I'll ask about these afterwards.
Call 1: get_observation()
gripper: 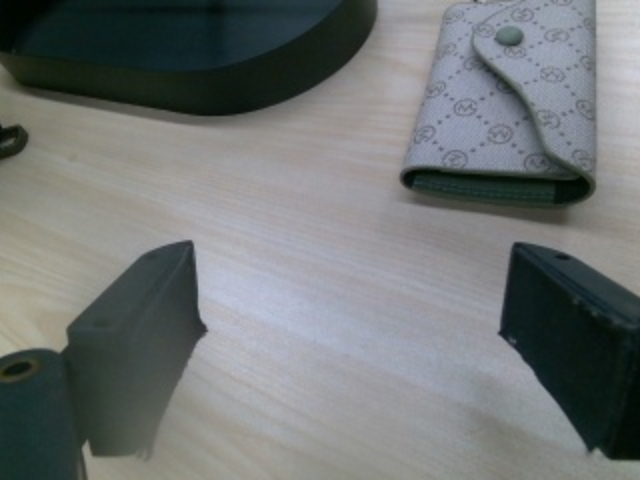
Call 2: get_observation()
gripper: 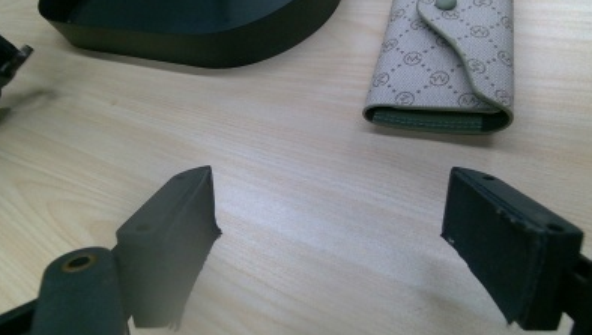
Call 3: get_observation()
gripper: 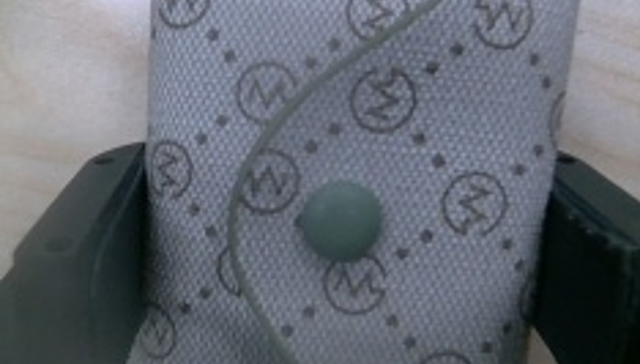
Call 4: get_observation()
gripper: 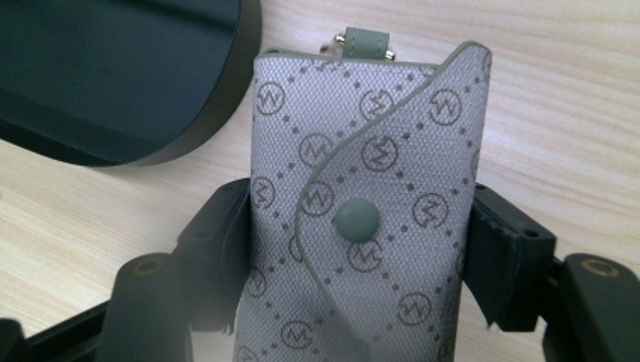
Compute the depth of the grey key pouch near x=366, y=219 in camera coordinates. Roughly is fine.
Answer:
7 centimeters.
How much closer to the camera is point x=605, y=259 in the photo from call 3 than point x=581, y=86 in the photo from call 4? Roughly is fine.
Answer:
8 centimeters.
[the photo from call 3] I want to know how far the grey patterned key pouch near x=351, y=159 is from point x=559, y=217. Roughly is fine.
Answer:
3 centimeters.
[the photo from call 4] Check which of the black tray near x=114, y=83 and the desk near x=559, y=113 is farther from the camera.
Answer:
The black tray.
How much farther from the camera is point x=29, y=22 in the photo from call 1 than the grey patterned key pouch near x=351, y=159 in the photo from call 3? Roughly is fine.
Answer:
27 centimeters.
